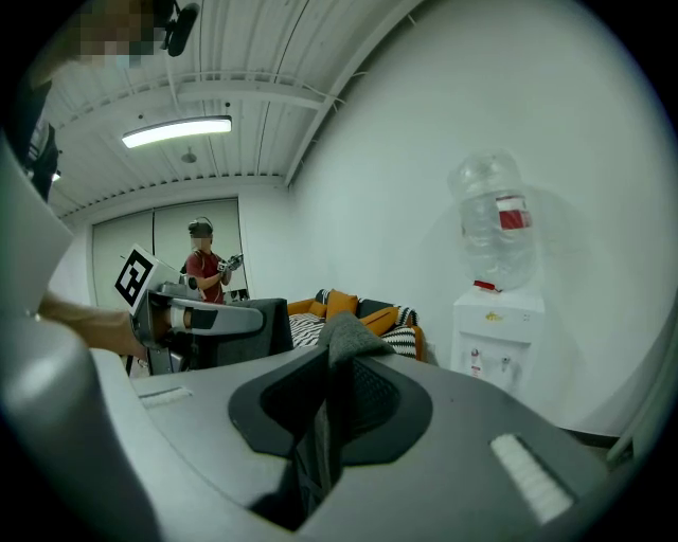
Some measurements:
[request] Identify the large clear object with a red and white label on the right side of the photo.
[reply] It is a large clear plastic water bottle.
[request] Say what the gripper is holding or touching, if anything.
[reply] The gripper is holding a piece of dark grey fabric.
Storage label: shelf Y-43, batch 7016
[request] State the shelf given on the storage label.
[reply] The shelf is Y-43.
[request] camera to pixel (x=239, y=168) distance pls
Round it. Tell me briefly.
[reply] Close to 2.3 m.
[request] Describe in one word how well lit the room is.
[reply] Bright
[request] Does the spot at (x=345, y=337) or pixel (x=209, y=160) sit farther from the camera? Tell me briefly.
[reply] It would be pixel (x=209, y=160).
